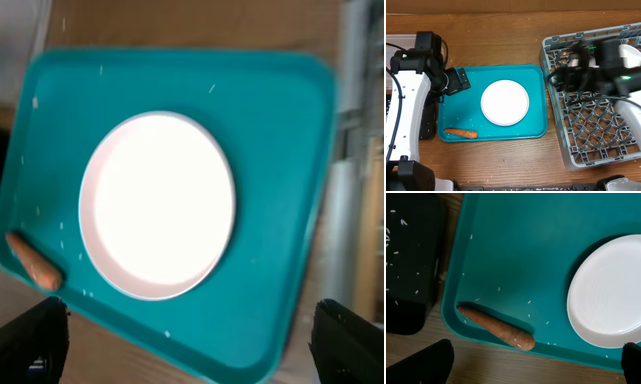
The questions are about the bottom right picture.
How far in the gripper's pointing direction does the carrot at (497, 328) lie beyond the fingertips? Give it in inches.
5.5 inches.
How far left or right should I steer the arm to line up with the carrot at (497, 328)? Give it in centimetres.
6.1 centimetres left.
